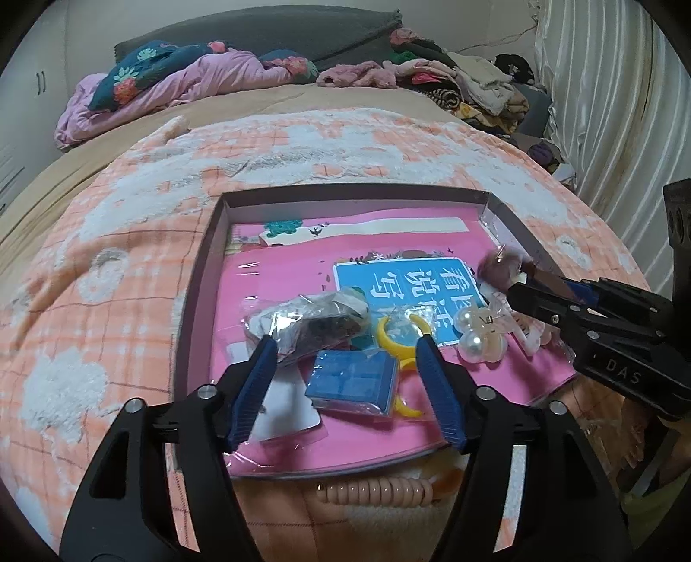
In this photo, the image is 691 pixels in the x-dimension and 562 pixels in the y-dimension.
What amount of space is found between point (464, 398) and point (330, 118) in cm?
64.1

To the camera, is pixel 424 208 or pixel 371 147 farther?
pixel 371 147

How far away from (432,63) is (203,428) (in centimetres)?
178.5

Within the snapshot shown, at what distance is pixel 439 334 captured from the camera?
18.0cm

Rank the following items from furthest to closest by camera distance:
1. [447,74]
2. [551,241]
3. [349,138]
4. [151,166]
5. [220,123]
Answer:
[447,74]
[220,123]
[349,138]
[151,166]
[551,241]

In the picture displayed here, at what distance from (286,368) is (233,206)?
165mm

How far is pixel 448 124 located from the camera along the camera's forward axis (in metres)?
0.644

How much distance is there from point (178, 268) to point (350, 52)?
1.949 m

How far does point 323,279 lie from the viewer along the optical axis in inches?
8.10

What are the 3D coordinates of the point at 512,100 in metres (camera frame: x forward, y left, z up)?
(1.177, -1.082, 1.127)

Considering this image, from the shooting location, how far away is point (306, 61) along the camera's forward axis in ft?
3.480

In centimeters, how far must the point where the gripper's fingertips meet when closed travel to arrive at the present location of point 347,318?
2.3

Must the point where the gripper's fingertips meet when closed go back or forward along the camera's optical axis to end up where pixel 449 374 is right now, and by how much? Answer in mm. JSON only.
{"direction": "back", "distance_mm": 45}

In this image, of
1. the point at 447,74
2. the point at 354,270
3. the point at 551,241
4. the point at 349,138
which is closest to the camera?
the point at 354,270

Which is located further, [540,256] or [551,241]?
[551,241]

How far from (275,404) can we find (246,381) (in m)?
0.062

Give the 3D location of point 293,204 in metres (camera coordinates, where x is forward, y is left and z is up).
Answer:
(0.249, 0.049, 0.068)

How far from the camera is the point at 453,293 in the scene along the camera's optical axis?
20.7 centimetres

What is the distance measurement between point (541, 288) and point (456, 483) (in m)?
0.136

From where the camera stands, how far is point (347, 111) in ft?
2.030

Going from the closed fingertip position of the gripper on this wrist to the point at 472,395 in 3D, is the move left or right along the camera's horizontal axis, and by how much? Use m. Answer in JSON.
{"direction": "right", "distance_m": 0.041}

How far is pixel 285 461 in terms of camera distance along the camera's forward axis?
4.58 inches

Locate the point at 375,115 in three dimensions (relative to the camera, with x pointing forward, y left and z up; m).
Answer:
(0.612, -0.081, 0.422)

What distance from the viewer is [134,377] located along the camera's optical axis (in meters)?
0.133

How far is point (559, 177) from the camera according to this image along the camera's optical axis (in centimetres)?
103.5

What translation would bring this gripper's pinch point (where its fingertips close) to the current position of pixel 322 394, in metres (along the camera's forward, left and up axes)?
(-0.007, 0.011, -0.025)

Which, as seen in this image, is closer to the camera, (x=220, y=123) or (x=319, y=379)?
(x=319, y=379)
